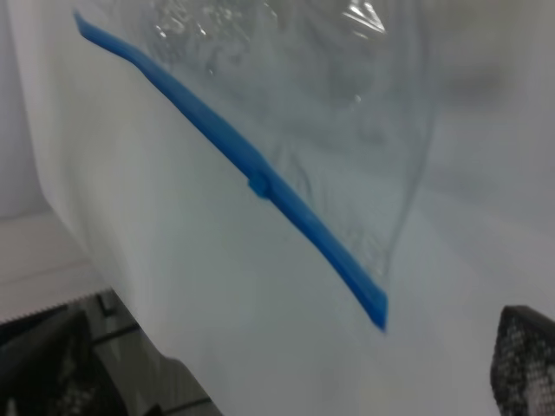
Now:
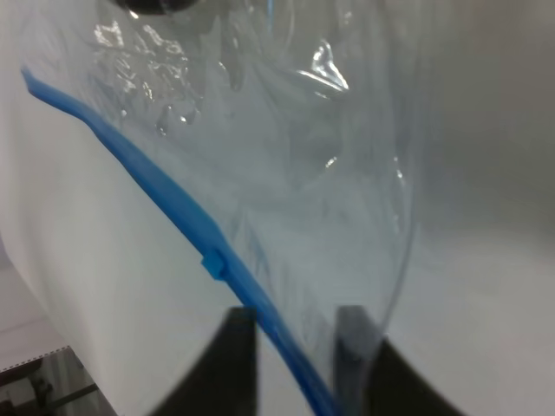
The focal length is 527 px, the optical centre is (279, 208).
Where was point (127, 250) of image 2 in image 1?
[169, 185]
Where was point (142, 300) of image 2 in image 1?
[182, 231]
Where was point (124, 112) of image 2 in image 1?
[175, 54]
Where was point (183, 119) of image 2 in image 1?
[231, 60]
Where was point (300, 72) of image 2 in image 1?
[342, 13]
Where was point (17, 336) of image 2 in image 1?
[47, 283]
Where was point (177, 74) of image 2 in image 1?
[229, 16]
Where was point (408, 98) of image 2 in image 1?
[436, 36]
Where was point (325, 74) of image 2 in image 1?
[364, 16]
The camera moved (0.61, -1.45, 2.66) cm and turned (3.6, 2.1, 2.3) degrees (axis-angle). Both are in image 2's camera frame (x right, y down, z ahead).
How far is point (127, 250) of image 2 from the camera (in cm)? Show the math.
Match in image 1: (169, 185)
Lens distortion: small
Without the rotation = (169, 185) rotated by (-3.6, -2.1, -2.3) degrees = (149, 223)
Parallax in y = 223 − 250 = -27 px
Pixels from centre = 223 − 208 = 15 px
Depth = (focal length × move down − pixels from centre × move ahead) / parallax = (527 × (-1.45) − 15 × 2.66) / (-27) = (-764.15 − 39.9) / (-27) = -804.05 / (-27) = 29.8 cm
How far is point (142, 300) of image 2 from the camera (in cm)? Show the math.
Match in image 1: (182, 231)
Lens distortion: small
Without the rotation = (182, 231) rotated by (-3.6, -2.1, -2.3) degrees = (163, 269)
Parallax in y = 269 − 300 = -31 px
Pixels from centre = 269 − 208 = 61 px
Depth = (focal length × move down − pixels from centre × move ahead) / parallax = (527 × (-1.45) − 61 × 2.66) / (-31) = (-764.15 − 162.26) / (-31) = -926.41 / (-31) = 29.9 cm
